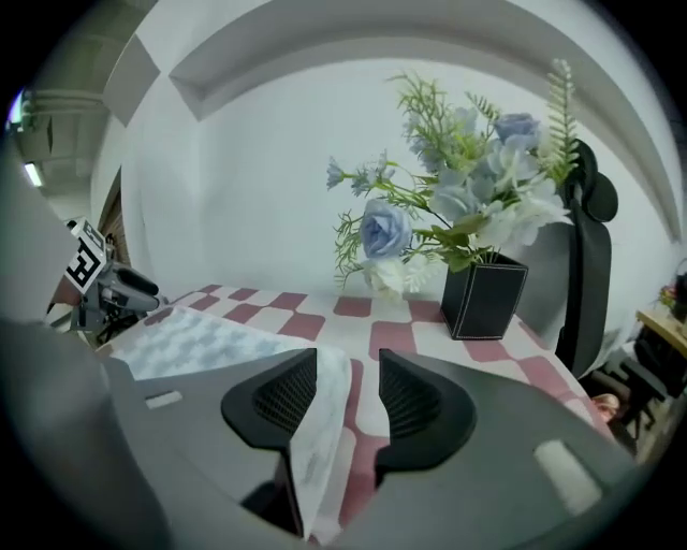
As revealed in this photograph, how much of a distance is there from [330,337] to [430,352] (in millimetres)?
142

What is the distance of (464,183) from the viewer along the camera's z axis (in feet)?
0.31

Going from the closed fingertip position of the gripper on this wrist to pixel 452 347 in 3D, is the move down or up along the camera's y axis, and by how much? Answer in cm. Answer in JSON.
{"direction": "down", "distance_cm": 5.3}

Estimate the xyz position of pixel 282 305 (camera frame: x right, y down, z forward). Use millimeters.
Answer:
(-128, 69, 314)

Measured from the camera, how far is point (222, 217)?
1.329 feet

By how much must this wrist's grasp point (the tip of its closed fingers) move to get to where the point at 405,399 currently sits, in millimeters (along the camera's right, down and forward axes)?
(41, 20, -31)

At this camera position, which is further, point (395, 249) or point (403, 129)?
point (403, 129)

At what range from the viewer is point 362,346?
0.685 ft

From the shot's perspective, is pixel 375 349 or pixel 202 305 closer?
pixel 375 349

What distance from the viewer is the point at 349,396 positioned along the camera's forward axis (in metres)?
0.14

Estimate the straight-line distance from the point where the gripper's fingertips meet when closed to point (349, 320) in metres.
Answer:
0.16

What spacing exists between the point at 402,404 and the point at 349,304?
23.9cm

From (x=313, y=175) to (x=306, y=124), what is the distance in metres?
0.13

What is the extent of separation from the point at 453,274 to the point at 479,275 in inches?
2.28

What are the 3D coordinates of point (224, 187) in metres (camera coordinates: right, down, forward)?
(-0.350, -0.245, 0.373)

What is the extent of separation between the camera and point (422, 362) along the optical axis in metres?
0.08

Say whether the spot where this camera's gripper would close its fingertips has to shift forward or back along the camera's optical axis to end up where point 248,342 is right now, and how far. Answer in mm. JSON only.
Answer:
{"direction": "forward", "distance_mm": 77}

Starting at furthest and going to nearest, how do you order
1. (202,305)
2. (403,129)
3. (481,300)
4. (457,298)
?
(202,305) → (403,129) → (457,298) → (481,300)

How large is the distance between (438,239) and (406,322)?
0.17 metres

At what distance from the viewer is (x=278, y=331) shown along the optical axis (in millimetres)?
238

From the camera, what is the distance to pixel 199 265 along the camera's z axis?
450mm

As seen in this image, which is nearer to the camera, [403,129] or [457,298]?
[457,298]

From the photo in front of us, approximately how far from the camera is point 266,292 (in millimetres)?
369

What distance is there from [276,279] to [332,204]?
0.25 metres

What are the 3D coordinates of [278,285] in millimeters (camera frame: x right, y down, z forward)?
(-189, 38, 434)

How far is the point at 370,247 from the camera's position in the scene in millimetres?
106

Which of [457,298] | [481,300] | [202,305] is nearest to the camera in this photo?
[481,300]
